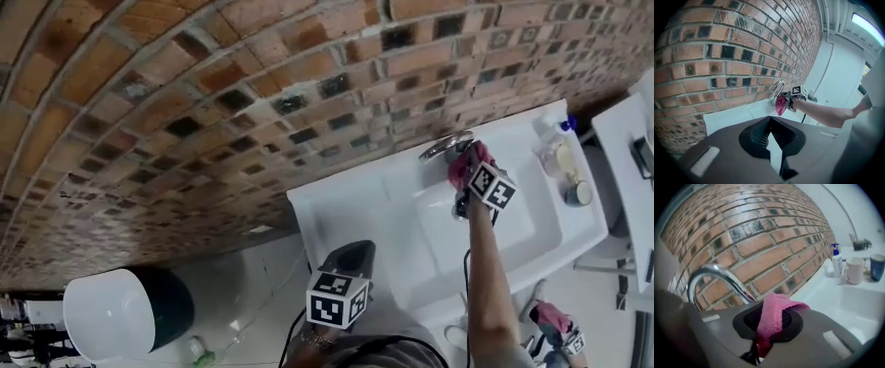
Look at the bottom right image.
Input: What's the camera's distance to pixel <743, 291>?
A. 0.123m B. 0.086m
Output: B
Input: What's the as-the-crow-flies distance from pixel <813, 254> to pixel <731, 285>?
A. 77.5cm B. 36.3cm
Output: B
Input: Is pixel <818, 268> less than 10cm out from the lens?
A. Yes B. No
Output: B
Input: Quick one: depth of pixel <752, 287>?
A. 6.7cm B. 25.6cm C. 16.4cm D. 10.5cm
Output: C
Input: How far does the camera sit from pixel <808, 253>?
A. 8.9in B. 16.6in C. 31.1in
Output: A
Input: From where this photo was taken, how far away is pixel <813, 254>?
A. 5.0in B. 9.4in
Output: B
